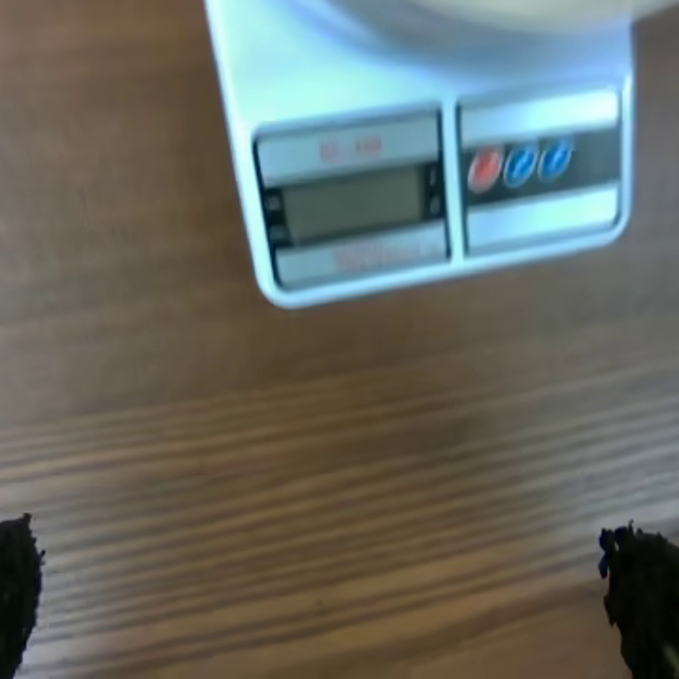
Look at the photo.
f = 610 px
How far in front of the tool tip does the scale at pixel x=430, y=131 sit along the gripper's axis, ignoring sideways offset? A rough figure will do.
0.16 m in the pointing direction.
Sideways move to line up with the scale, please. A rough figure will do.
From here, 0.03 m to the right.
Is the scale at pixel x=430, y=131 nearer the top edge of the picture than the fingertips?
Yes.
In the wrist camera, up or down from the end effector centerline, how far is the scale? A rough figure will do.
0.04 m up in the tool frame.
